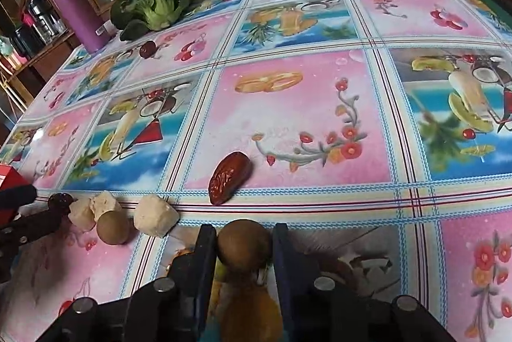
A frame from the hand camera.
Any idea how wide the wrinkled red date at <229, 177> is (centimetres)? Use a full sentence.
The real-world width of the wrinkled red date at <229, 177> is close to 1.7 centimetres.
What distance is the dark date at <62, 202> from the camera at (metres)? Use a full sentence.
The camera sees the dark date at <62, 202> at a depth of 0.186 metres.
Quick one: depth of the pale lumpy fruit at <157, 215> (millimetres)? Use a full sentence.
Along the camera's viewing axis, the pale lumpy fruit at <157, 215> is 145 millimetres out.
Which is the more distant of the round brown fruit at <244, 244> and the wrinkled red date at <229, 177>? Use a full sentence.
Between the round brown fruit at <244, 244> and the wrinkled red date at <229, 177>, the greater distance from the camera belongs to the wrinkled red date.
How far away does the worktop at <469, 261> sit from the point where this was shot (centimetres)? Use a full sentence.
Measured from the camera, the worktop at <469, 261> is 8.6 centimetres away.
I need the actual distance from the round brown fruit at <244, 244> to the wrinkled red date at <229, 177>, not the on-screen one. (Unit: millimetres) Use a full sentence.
A string stretched from the round brown fruit at <244, 244> to the wrinkled red date at <229, 177> would measure 45 millimetres.
